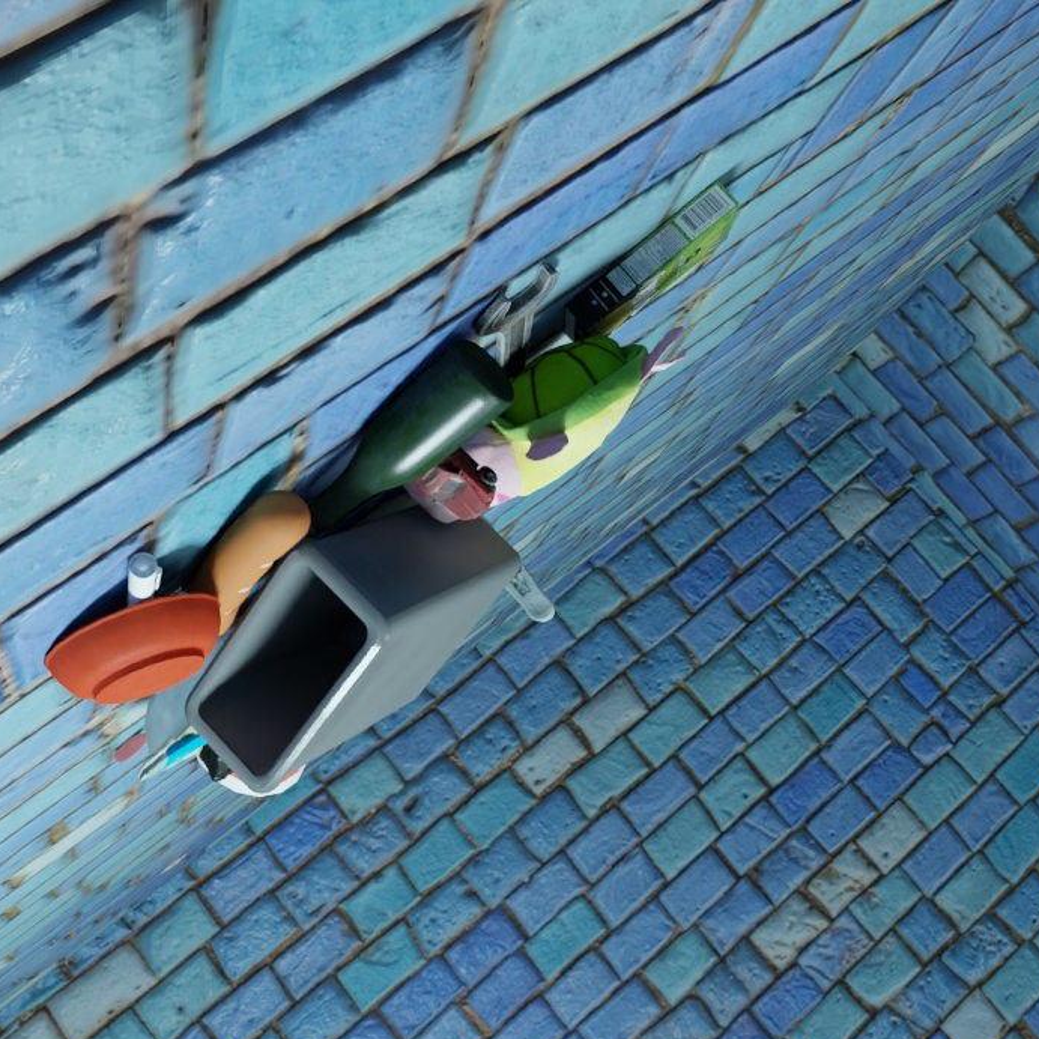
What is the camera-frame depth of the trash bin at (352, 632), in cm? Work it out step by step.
Opposite edges: (481, 520), (250, 791)
Actual size parallel to the image plane ≈ 27.4 cm
Size in the image = √((481 − 250)² + (791 − 520)²) = 356 px
Focal length ≈ 1380 px
Depth = focal length × actual size / size in the image = 1380 × 27.4 / 356 = 106.2 cm
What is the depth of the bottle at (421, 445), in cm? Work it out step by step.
Opposite edges: (311, 520), (500, 365)
Actual size parallel to the image plane ≈ 16.7 cm
Size in the image = √((500 − 311)² + (520 − 365)²) = 244 px
Depth = focal length × actual size / size in the image = 1380 × 16.7 / 244 = 94.5 cm
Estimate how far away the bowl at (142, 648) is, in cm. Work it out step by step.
Opposite edges: (53, 677), (219, 606)
Actual size parallel to the image plane ≈ 11.9 cm
Size in the image = √((219 − 53)² + (677 − 606)²) = 181 px
Depth = focal length × actual size / size in the image = 1380 × 11.9 / 181 = 90.7 cm
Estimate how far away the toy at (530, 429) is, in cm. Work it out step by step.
Opposite edges: (408, 492), (680, 328)
Actual size parallel to the image plane ≈ 24.2 cm
Size in the image = √((680 − 408)² + (492 − 328)²) = 318 px
Depth = focal length × actual size / size in the image = 1380 × 24.2 / 318 = 105.0 cm
